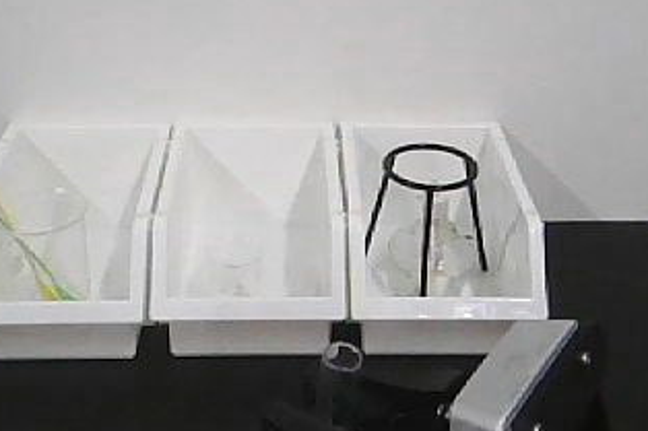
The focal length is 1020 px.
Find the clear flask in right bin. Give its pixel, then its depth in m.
(397, 262), 0.941 m
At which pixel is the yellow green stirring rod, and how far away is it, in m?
(48, 281), 0.901 m
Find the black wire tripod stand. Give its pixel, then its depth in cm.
(391, 176), 98.1 cm
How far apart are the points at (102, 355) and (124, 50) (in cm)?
28.6
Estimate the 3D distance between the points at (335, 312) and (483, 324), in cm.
12.0
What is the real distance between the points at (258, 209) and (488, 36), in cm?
27.8
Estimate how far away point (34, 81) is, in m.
0.95
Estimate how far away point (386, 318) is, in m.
0.80
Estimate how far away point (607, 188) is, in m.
1.01
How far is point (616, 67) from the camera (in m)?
0.96
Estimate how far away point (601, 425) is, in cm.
40.4
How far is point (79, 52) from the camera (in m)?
0.94
